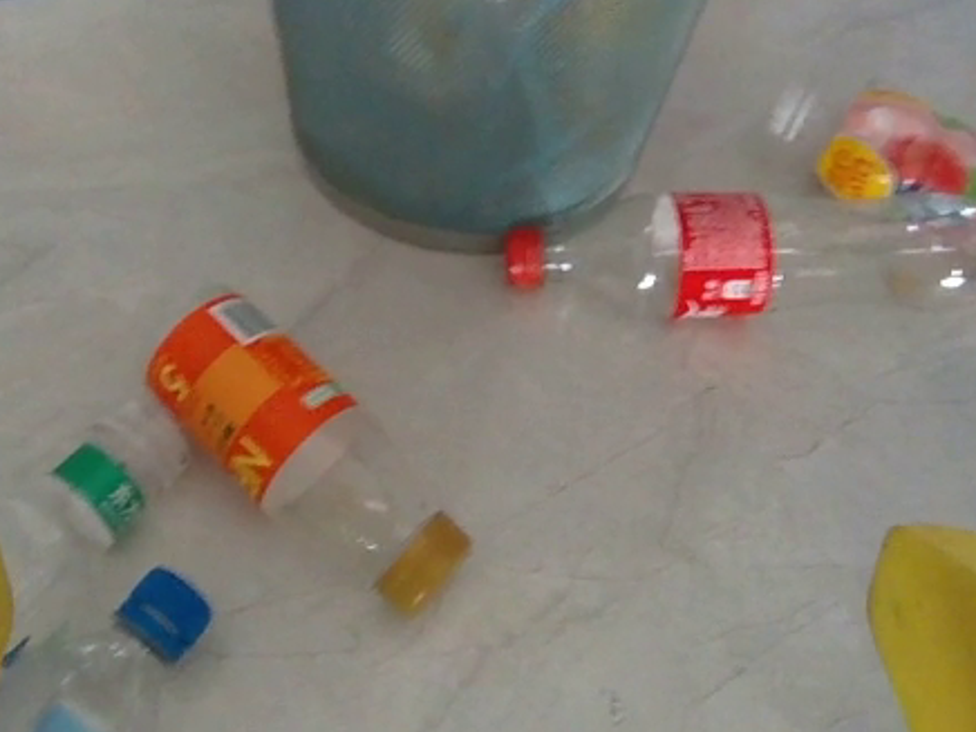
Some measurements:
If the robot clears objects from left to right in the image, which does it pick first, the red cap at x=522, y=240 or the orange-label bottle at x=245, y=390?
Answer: The orange-label bottle.
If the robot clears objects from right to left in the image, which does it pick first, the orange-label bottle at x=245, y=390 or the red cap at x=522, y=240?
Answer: The red cap.
